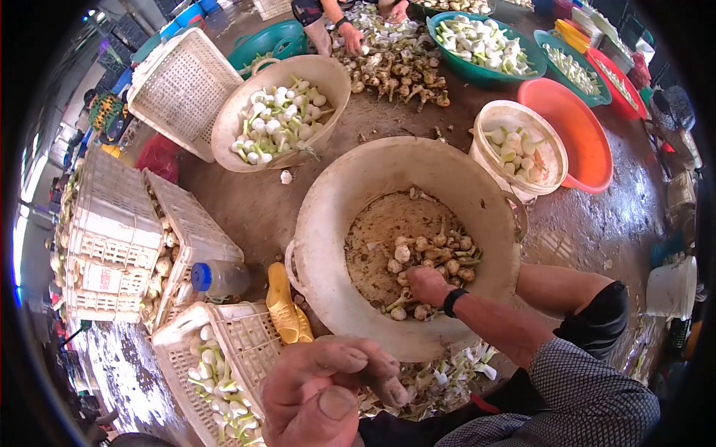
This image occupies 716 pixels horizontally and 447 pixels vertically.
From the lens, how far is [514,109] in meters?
0.464

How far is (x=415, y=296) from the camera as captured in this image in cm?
48.9

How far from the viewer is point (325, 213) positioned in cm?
59.3

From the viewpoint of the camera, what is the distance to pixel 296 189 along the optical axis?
28.99 inches

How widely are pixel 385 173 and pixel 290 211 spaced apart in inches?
13.07

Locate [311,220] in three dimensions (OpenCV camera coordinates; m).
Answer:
(-0.131, -0.026, 0.552)

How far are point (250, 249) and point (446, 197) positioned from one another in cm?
65.7

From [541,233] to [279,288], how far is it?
0.875 meters

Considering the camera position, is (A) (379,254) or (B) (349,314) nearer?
(B) (349,314)

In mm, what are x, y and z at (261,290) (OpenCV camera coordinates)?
(-337, 195, 677)

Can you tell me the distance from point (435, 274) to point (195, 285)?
0.598m

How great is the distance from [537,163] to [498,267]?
1.138 ft

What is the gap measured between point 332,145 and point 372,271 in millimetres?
450

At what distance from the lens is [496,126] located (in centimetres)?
53.8

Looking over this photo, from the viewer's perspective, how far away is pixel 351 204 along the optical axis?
0.651m

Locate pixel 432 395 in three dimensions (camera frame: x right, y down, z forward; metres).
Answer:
(0.169, 0.410, 0.445)

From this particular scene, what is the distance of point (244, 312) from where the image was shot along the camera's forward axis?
0.515m

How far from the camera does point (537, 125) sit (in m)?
0.454

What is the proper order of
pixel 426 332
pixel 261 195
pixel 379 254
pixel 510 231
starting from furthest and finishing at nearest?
pixel 261 195 → pixel 379 254 → pixel 426 332 → pixel 510 231

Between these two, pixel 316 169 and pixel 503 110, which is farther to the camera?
pixel 316 169

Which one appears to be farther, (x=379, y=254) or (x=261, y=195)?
(x=261, y=195)

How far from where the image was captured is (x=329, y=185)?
0.570m

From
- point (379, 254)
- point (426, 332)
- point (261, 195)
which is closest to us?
point (426, 332)
